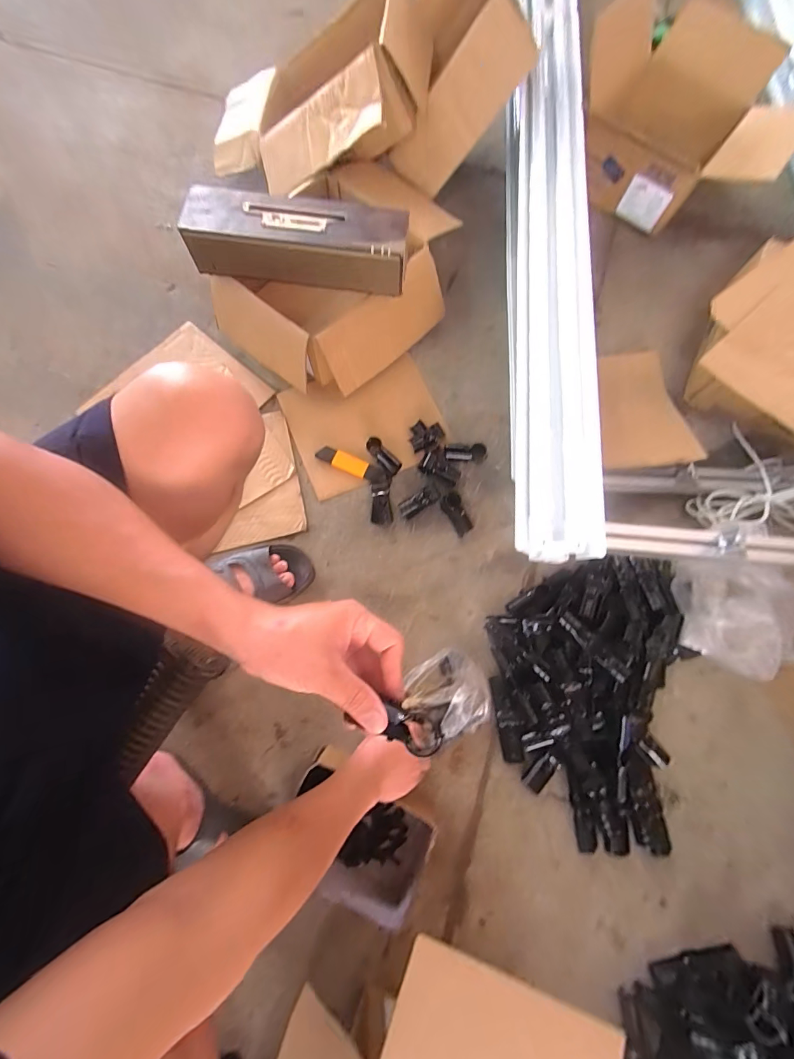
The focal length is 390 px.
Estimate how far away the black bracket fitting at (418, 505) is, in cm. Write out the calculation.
Edge pixels: (400, 516), (436, 492)
Physical size ≈ 8.2 cm
Size in pixels = √((436 − 400)² + (516 − 492)²) = 43 px
Depth = focal length × physical size / size in pixels = 390 × 8.2 / 43 = 74.4 cm
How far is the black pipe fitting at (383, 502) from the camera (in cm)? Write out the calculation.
Edge pixels: (385, 477), (385, 527)
Physical size ≈ 9.5 cm
Size in pixels = 527 − 477 = 50 px
Depth = focal length × physical size / size in pixels = 390 × 9.5 / 50 = 74.1 cm
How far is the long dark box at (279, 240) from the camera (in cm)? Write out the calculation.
Edge pixels: (177, 226), (406, 253)
Physical size ≈ 40.6 cm
Size in pixels = √((406 − 177)² + (253 − 226)²) = 231 px
Depth = focal length × physical size / size in pixels = 390 × 40.6 / 231 = 68.5 cm
